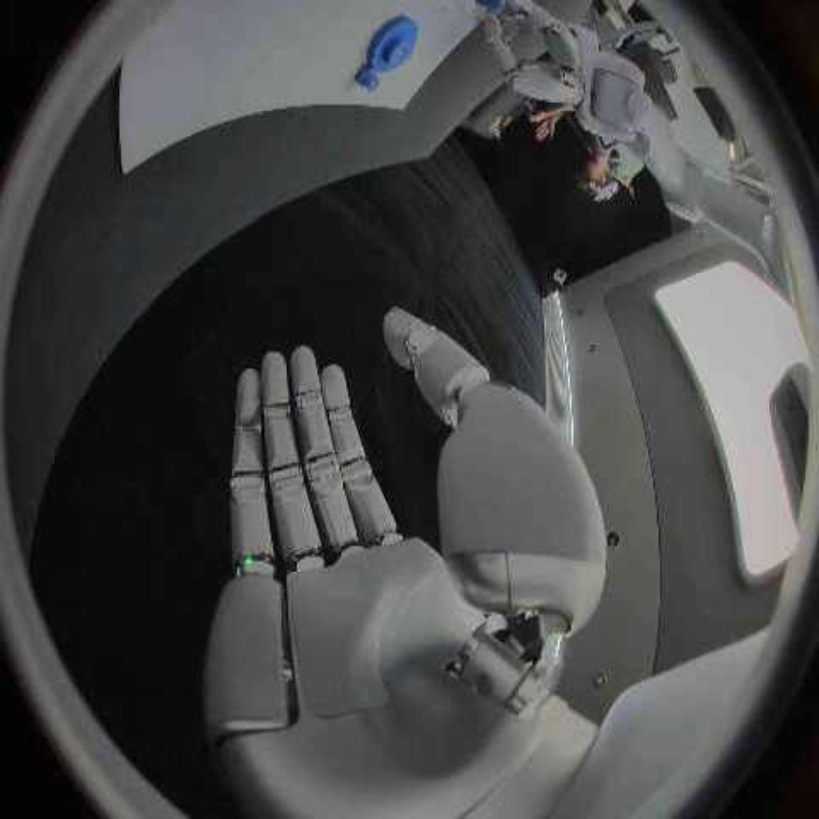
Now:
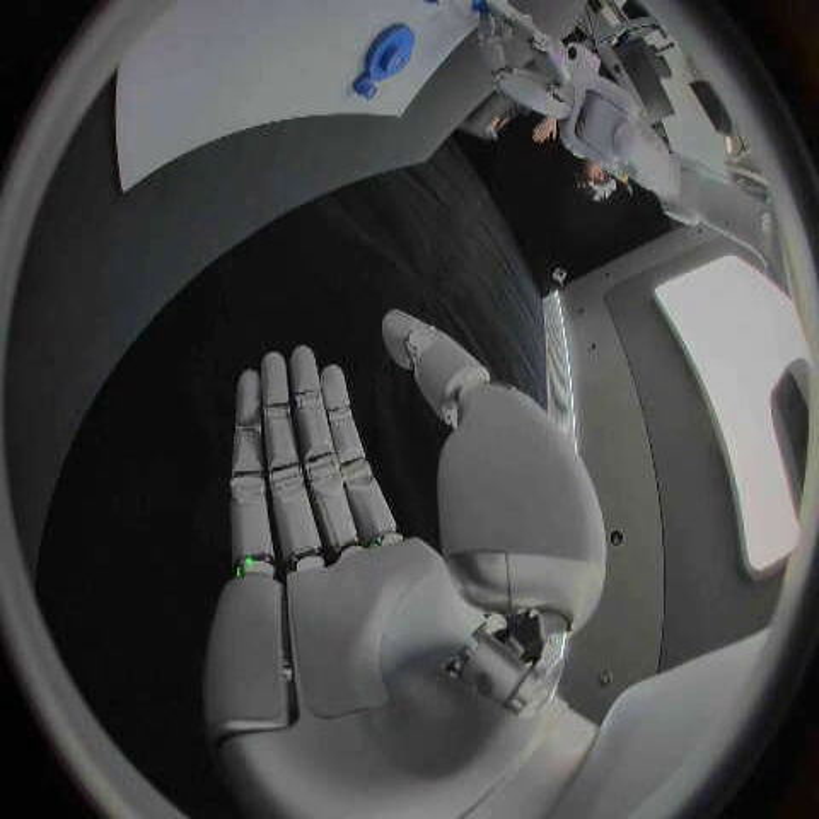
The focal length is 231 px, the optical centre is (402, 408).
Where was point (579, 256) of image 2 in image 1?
[579, 258]
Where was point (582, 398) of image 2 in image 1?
[581, 399]
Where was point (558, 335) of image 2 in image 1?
[558, 336]
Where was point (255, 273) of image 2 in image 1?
[253, 268]
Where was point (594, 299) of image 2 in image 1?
[594, 301]
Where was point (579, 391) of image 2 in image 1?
[577, 392]
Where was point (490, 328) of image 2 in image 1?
[490, 328]
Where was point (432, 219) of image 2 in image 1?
[433, 217]
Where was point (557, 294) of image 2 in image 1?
[557, 295]
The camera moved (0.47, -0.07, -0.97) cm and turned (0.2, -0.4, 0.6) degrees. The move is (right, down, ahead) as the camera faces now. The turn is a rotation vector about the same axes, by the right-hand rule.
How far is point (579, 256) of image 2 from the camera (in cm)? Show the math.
Same point in image 1: (579, 258)
Lens distortion: too large to triangulate
Estimated depth ≈ 215.6 cm
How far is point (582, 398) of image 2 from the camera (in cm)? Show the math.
Same point in image 1: (581, 399)
Lens distortion: too large to triangulate
Estimated depth ≈ 188.5 cm
